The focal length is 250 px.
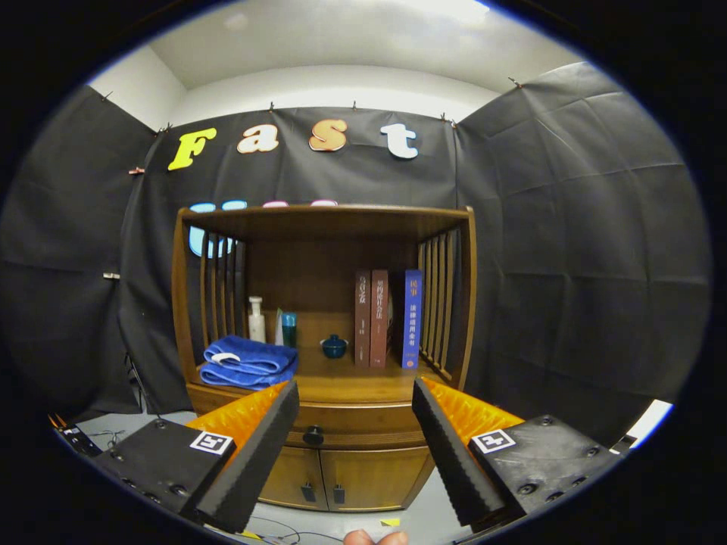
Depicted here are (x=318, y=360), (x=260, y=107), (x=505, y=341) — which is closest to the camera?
(x=318, y=360)

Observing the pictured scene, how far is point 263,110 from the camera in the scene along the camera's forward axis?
1058mm

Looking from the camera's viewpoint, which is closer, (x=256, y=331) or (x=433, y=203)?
(x=256, y=331)

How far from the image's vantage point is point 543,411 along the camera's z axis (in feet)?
1.873

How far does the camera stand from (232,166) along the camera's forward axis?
3.361 feet

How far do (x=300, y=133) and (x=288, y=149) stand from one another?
0.139m

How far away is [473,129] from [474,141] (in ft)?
0.314

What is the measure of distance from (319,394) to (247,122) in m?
1.522

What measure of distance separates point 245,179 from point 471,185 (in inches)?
43.71

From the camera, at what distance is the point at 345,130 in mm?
1122

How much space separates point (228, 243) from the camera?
57.7cm

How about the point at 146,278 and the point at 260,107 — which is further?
the point at 260,107

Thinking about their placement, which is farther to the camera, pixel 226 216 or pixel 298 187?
pixel 298 187

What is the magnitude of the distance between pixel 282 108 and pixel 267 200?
0.720m

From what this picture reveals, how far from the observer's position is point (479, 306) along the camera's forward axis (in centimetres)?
100.9

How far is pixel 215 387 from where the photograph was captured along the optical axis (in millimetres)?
364

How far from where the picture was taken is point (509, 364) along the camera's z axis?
2.641 ft

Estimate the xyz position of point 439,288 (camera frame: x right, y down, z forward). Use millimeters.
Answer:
(172, 41, 541)

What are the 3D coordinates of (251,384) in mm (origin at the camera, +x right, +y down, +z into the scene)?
(-204, 233, 378)

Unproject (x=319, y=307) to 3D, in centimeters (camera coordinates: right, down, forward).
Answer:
(-13.1, 11.9, 71.8)

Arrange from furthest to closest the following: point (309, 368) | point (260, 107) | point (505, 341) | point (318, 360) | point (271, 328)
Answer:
point (260, 107)
point (505, 341)
point (271, 328)
point (318, 360)
point (309, 368)

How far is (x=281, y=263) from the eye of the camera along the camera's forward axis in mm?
714

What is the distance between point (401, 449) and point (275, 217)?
22.36 inches
